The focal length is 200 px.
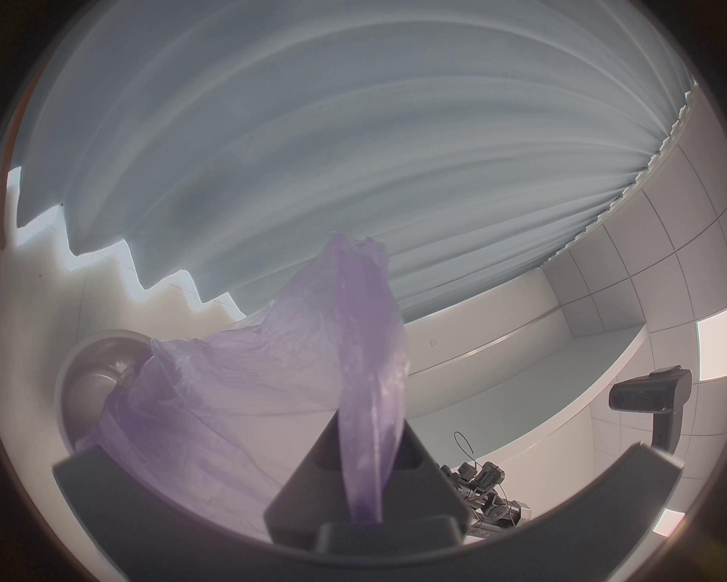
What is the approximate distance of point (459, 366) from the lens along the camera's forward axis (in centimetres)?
203.1

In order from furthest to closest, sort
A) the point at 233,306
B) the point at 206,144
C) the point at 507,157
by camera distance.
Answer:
the point at 233,306 → the point at 507,157 → the point at 206,144

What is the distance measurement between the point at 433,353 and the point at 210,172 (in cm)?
234.5

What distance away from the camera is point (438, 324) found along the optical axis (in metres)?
2.18

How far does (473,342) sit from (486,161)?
6.896ft

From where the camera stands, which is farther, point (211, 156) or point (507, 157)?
point (507, 157)

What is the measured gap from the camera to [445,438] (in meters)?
1.68

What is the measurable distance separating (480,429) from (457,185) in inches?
90.57

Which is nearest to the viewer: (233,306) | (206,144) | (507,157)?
(206,144)

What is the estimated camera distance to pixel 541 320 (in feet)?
6.28

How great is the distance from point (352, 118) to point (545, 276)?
2.97 metres

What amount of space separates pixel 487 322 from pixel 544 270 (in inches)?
44.56

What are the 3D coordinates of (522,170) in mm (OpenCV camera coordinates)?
(499, -380, 448)

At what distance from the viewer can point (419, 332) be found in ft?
7.23

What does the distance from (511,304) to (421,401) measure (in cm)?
157.5

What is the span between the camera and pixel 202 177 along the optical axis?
27.2 centimetres

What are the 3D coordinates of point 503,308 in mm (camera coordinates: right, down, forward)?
(1680, 201, 2049)

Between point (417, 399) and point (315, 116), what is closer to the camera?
point (315, 116)

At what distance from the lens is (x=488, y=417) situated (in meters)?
1.67

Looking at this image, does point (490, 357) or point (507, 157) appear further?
point (490, 357)

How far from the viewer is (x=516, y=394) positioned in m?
1.70

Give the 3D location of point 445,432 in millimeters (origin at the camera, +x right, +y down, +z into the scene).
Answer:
(877, 1509, 1738)

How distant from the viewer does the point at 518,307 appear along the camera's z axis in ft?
6.59
